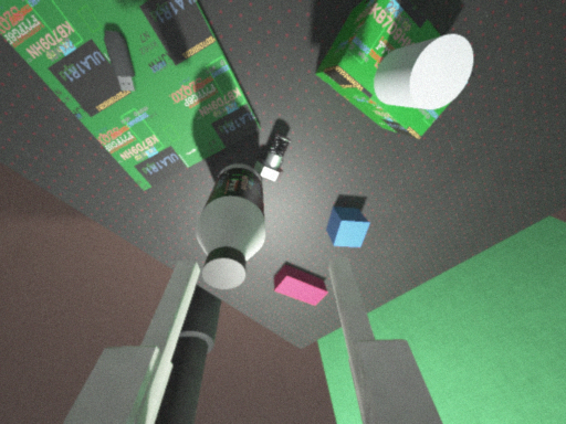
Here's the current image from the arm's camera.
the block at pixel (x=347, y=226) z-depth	29.5 cm
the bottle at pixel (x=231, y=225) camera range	17.1 cm
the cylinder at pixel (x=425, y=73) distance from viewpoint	13.8 cm
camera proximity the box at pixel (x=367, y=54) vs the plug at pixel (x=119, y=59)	The box
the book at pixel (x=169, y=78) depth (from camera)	21.8 cm
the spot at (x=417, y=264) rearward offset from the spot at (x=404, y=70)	26.1 cm
